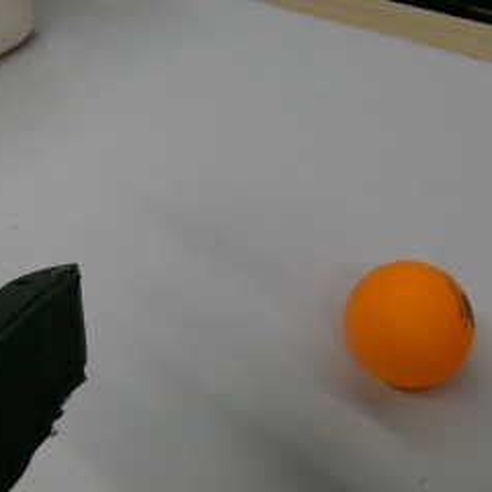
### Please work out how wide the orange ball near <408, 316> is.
about 0.038 m

